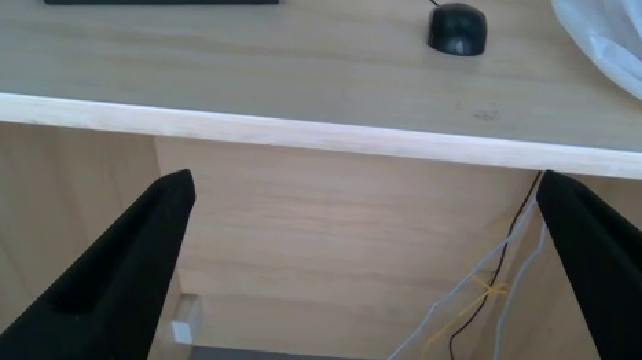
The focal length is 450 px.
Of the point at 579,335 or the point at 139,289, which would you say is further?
the point at 579,335

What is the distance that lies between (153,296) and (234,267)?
34.73 inches

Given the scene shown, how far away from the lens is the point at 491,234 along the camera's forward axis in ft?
2.791

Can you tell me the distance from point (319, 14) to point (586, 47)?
0.240m

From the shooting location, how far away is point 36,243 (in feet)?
1.659

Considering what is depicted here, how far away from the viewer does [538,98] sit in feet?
1.024

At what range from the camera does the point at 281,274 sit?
96.2 cm

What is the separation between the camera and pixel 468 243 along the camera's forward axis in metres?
0.870

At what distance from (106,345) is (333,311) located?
0.985 meters

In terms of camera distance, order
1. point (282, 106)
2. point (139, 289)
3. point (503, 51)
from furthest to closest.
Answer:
point (503, 51)
point (282, 106)
point (139, 289)

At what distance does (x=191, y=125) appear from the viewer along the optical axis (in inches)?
10.83

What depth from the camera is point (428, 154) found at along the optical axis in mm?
267

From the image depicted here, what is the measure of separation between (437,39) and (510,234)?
563 mm

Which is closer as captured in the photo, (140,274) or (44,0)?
(140,274)

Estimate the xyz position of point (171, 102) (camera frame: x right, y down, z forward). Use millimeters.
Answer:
(-90, -46, 278)

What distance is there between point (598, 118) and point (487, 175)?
0.504m

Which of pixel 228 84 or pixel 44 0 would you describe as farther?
pixel 44 0

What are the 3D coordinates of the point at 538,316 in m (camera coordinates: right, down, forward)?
(0.385, 0.243, 0.775)

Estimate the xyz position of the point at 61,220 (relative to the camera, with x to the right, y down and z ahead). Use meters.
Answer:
(-0.309, 0.049, 0.545)

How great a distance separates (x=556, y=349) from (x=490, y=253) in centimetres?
21.1

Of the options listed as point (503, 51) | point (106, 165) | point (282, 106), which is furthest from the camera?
point (106, 165)

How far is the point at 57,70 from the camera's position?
0.308 meters

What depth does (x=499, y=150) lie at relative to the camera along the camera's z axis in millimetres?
262
